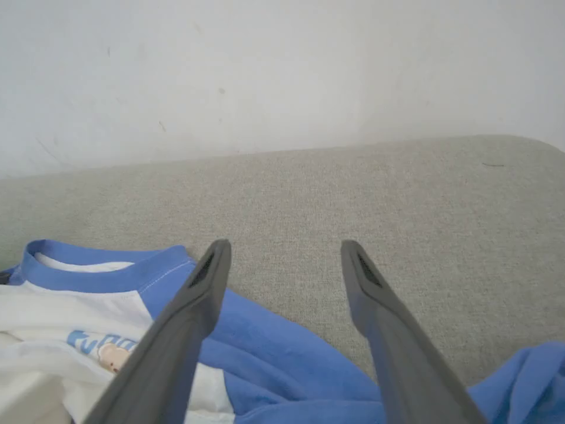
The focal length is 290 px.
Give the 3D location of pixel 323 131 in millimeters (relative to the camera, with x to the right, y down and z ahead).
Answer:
(71, -139, 499)

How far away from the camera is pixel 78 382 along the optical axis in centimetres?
16.5

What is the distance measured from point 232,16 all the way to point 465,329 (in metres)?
0.439

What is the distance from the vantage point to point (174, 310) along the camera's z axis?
0.077 metres

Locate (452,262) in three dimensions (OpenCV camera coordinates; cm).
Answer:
(13.0, 3.9, 21.9)

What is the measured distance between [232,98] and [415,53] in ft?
0.919

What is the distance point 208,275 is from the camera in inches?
3.53

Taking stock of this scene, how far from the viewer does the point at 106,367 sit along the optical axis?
161 millimetres

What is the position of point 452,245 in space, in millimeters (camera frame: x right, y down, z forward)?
(138, 27, 232)

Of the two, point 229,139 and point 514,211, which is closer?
point 514,211

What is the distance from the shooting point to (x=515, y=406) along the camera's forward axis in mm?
131

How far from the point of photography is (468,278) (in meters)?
0.207

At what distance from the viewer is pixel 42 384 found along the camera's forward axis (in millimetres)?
158

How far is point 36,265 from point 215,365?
187mm

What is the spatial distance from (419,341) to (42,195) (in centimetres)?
47.1

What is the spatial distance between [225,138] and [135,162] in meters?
0.200

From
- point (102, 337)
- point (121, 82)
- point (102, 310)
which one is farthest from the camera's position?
point (121, 82)

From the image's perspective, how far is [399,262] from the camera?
225 mm

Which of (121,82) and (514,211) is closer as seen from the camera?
(514,211)

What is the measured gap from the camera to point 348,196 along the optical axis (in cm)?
29.2

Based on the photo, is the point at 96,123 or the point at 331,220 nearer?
the point at 331,220

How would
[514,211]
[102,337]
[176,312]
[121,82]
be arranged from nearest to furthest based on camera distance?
[176,312] → [102,337] → [514,211] → [121,82]

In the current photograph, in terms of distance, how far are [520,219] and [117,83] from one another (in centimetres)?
56.7
